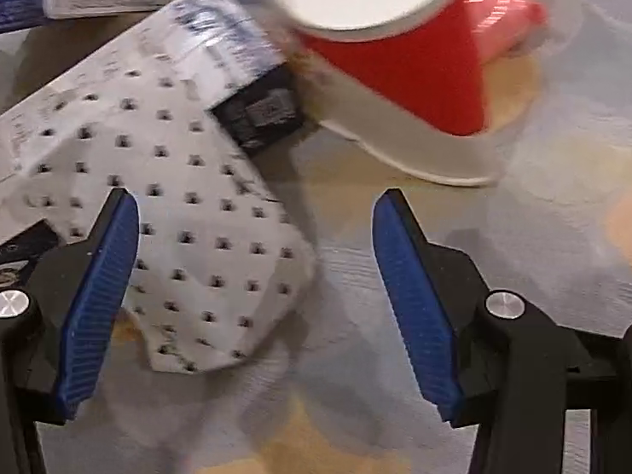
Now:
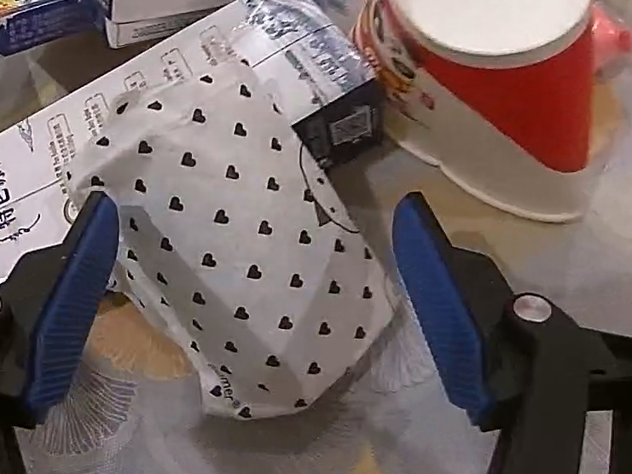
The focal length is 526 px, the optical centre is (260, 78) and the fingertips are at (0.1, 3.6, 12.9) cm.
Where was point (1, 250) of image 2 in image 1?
out of view
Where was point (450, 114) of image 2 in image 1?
[346, 89]
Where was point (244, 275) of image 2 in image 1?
[177, 241]
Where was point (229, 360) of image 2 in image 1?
[171, 319]
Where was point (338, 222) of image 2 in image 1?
[255, 192]
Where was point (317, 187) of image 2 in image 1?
[235, 162]
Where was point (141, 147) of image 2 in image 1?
[80, 134]
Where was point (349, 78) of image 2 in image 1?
[260, 64]
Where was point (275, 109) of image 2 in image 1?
[191, 96]
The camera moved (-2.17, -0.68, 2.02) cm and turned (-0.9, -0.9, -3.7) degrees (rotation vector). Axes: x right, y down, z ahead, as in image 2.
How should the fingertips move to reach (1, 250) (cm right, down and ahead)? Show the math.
Match in image 1: out of view, so can't triangulate
Depth by eye ~ 13.3 cm
Right of the camera ~ -7.5 cm
Down from the camera ~ 5.0 cm
From the fingertips = (right, down, depth) - fingertips = (-7.5, 5.0, 13.3) - (0.1, 3.6, 12.9) = (-7.6, 1.4, 0.4) cm
Would closing now pinch that exact spot? no
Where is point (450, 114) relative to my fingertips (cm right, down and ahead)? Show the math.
Match in image 1: (346, 89)
Lens distortion: too large to triangulate
Depth by eye ~ 12.5 cm
Right of the camera ~ 4.7 cm
Down from the camera ~ 0.9 cm
From the fingertips = (right, down, depth) - fingertips = (4.7, 0.9, 12.5) - (0.1, 3.6, 12.9) = (4.6, -2.7, -0.4) cm
Would closing now pinch that exact spot? no
